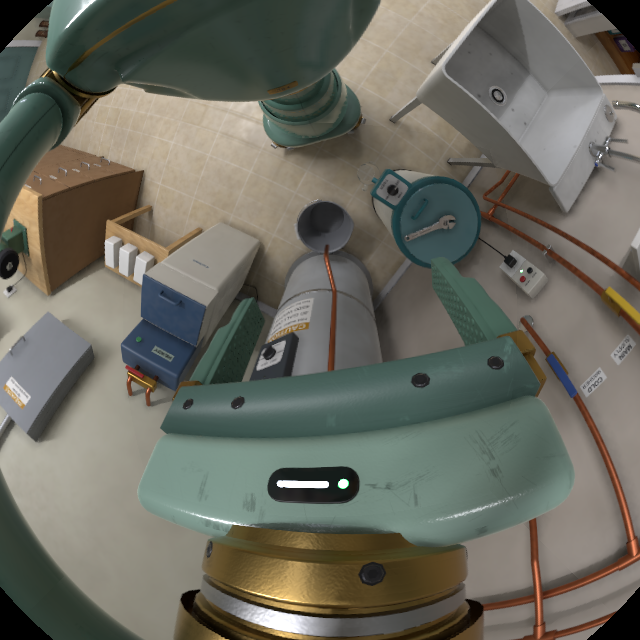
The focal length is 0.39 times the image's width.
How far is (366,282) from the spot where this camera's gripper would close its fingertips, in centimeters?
137.3

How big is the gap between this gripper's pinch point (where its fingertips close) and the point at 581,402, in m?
0.598

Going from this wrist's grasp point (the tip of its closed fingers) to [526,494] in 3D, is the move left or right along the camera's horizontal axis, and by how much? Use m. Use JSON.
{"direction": "right", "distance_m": 0.023}

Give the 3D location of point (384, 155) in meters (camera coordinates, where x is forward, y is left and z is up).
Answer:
(1.165, -0.361, 0.921)

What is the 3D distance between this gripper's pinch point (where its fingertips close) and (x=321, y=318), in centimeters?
79.8

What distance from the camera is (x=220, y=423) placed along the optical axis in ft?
0.205

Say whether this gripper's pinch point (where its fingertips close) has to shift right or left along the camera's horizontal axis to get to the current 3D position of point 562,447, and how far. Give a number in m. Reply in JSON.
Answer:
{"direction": "right", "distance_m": 0.035}

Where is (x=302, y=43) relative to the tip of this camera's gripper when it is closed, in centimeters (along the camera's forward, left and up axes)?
(4.8, 3.8, 37.6)

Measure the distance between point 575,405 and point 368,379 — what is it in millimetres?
669

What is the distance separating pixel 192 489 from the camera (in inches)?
1.78

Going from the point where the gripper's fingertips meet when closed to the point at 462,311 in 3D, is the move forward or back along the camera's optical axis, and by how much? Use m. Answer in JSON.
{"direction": "back", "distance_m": 0.054}

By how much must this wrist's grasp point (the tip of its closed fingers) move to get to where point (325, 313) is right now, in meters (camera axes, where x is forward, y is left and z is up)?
(0.825, -0.008, 0.008)

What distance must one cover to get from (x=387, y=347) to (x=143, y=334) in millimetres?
1207

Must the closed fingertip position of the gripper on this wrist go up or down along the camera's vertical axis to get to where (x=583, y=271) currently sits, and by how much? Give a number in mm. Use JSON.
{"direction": "up", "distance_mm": 118}

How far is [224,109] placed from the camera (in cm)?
102.5

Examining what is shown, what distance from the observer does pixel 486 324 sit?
8.0 cm

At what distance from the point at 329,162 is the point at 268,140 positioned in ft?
1.237

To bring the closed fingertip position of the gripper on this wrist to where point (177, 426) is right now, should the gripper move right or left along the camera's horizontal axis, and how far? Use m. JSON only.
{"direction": "left", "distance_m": 0.058}

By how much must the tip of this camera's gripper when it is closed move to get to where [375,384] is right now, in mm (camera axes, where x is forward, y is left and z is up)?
(-91, 0, -34)

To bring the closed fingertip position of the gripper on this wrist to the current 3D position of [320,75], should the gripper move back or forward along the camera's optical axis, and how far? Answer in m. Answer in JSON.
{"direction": "forward", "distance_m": 0.168}
